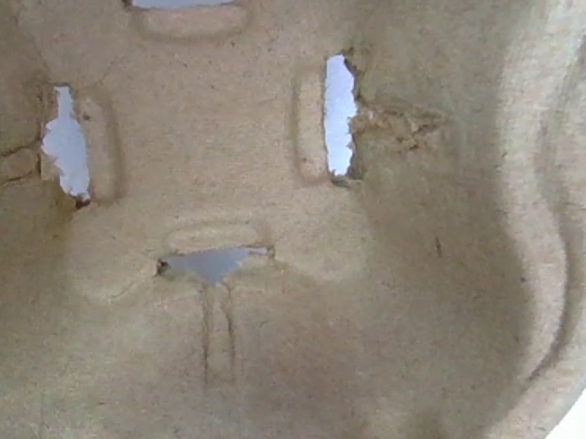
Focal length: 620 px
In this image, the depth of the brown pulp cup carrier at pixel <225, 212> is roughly 11.1 cm.
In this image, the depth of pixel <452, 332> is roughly 9.1 cm.
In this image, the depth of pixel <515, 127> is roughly 7.6 cm.
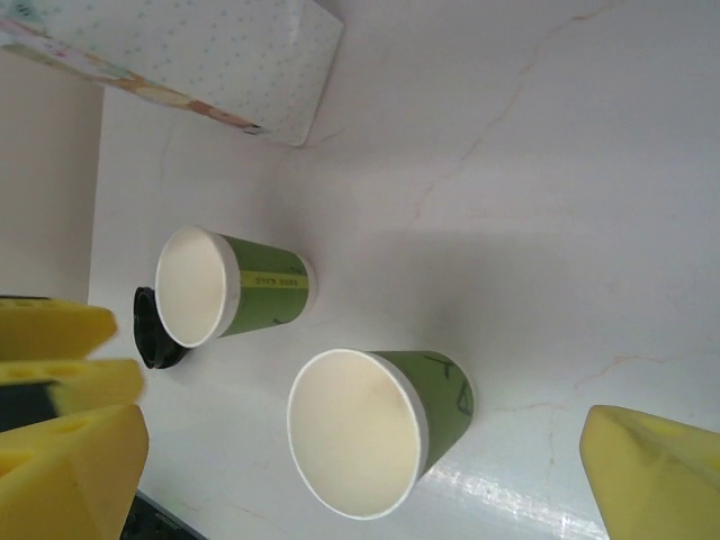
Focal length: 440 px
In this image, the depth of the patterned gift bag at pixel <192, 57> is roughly 30.0 cm.
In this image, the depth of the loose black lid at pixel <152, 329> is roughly 50.3 cm.
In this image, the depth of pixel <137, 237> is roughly 58.1 cm.
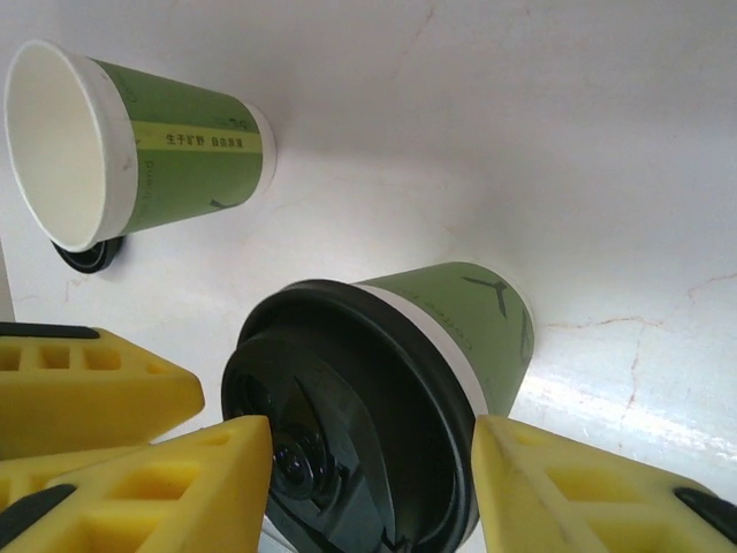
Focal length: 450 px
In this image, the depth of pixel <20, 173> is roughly 21.9 cm.
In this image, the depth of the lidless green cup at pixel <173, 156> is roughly 20.3 cm.
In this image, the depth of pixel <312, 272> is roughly 27.3 cm.
